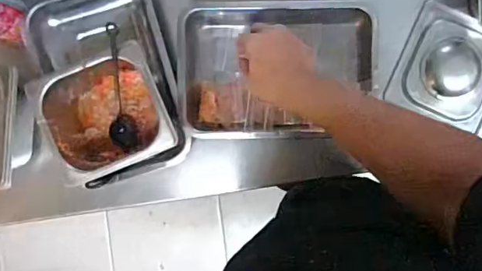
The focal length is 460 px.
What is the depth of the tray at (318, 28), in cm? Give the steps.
Opposite edges: (177, 69), (373, 69)
True size: about 30.5 cm
Size in the image = 373 - 177 = 196 px
Distance = focal length * true size / size in the image = 460 * 30.5 / 196 = 71.6 cm
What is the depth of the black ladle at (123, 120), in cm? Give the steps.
Opposite edges: (116, 27), (120, 149)
True size: about 18.4 cm
Size in the image = sqrt((120 - 116)^2 + (149 - 27)^2) = 122 px
Distance = focal length * true size / size in the image = 460 * 18.4 / 122 = 69.4 cm
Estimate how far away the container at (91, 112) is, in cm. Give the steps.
Opposite edges: (46, 139), (160, 93)
True size: about 18.4 cm
Size in the image = sqrt((160 - 46)^2 + (139 - 93)^2) = 123 px
Distance = focal length * true size / size in the image = 460 * 18.4 / 123 = 68.8 cm
